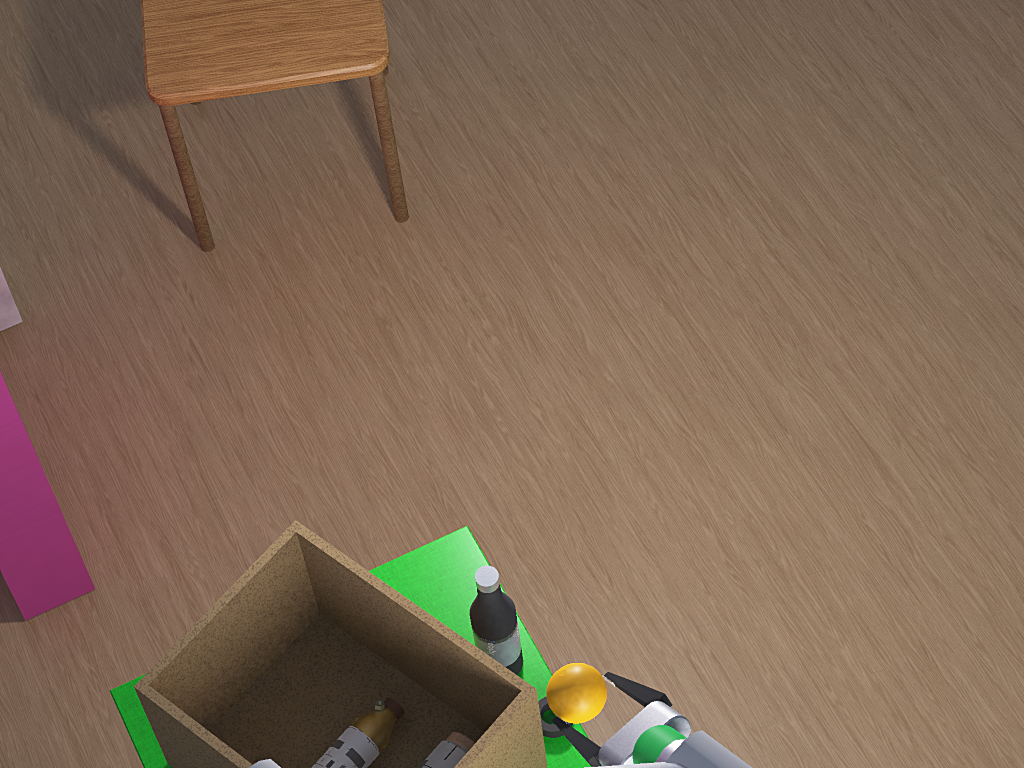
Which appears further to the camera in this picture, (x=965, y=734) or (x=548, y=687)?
(x=965, y=734)

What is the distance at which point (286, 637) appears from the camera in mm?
3244

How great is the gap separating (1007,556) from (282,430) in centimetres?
131.9

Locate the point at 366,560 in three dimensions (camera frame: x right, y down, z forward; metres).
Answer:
(-0.257, 0.311, 4.274)

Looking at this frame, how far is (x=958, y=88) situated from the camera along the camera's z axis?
4780 mm

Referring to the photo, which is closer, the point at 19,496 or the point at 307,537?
the point at 307,537

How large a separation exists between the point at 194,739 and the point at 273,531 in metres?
1.35

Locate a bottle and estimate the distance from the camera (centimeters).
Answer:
(495,621), 308.9 centimeters

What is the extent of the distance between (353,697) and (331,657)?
0.225 feet

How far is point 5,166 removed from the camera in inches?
190.85

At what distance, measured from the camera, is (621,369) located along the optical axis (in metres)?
4.46

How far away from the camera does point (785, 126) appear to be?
475.8cm

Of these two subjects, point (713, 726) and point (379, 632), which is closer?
point (379, 632)

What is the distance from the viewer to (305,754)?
3171mm

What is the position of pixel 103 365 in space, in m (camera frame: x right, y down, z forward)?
(-0.767, -0.035, 4.554)

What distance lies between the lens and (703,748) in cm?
251.4

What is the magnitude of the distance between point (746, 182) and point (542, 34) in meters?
0.57

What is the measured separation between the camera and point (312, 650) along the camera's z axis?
10.686 feet
